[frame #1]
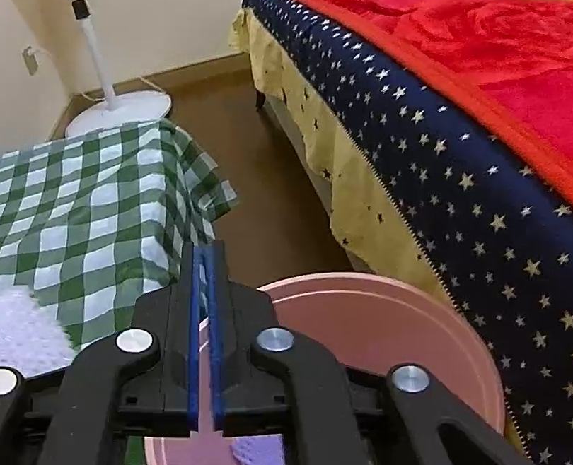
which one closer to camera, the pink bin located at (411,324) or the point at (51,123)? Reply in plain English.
The pink bin located at (411,324) is nearer the lens.
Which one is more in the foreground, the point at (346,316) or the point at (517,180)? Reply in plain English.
The point at (517,180) is closer.
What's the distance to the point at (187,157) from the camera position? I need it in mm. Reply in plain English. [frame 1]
That's 618 millimetres.
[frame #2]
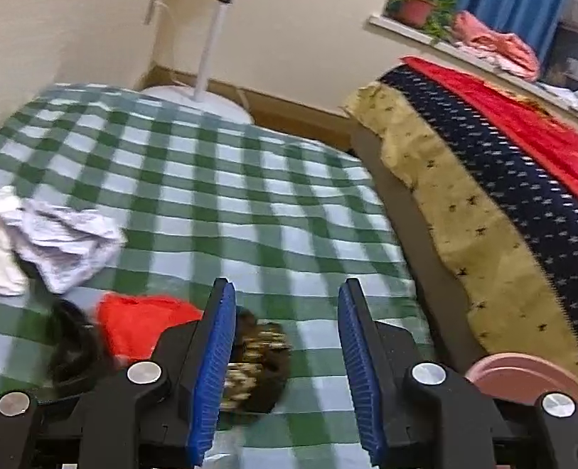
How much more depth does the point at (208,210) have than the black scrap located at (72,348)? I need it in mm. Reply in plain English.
195 millimetres, approximately.
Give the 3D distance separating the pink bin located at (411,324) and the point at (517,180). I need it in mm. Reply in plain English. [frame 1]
158 millimetres
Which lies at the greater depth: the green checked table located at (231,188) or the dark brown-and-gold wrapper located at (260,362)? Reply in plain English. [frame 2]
I think the green checked table.
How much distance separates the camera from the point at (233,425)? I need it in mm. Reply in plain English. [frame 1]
Somewhere near 73 millimetres.
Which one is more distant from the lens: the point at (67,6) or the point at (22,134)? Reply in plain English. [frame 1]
The point at (67,6) is more distant.
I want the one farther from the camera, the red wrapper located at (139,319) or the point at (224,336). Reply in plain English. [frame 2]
That's the red wrapper located at (139,319).
